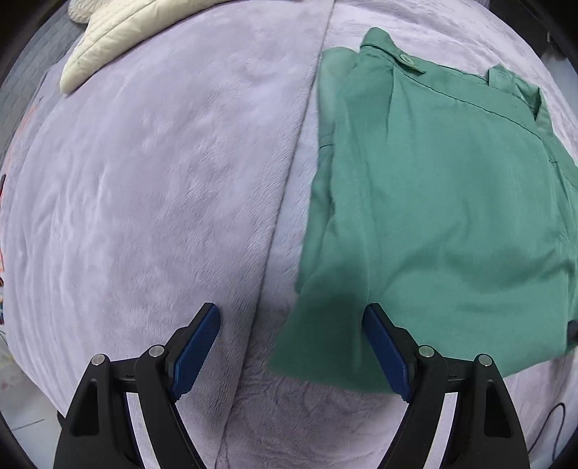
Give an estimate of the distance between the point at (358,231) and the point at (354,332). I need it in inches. 1.9 in
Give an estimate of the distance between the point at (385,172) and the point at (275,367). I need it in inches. 4.8 in
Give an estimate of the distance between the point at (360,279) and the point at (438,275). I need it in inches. 1.9 in
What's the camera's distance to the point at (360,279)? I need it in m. 0.101 m
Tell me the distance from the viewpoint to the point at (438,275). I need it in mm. 102 mm
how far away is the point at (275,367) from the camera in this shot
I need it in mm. 103 mm
